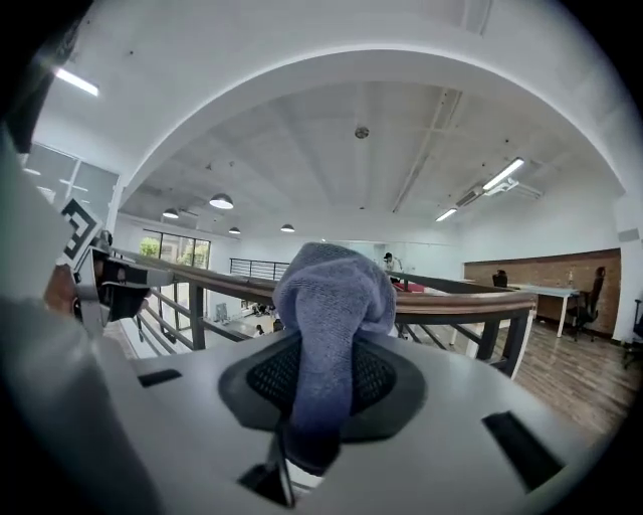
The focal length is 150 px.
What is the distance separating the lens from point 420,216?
18.918ft

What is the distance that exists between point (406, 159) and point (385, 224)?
3404 millimetres

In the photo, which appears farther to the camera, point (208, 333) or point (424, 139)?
point (208, 333)

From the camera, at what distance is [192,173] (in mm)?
3499

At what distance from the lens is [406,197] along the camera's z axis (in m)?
4.555

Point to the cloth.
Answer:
(331, 301)

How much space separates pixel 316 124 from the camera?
8.014 feet

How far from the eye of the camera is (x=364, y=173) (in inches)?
156.18

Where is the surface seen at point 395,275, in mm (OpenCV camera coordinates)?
(1183, 348, 2318)

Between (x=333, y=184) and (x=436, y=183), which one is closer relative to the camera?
(x=436, y=183)

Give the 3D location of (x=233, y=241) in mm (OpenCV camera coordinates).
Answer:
(-5257, -694, 8271)

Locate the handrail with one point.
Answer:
[461,299]

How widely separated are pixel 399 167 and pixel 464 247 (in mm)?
4650

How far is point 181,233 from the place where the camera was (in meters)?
5.385

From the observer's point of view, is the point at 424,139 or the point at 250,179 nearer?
the point at 424,139

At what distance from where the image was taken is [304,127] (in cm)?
252.4

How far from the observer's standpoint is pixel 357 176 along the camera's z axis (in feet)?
13.703

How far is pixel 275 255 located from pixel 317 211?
9.983ft

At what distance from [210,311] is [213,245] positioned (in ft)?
11.527
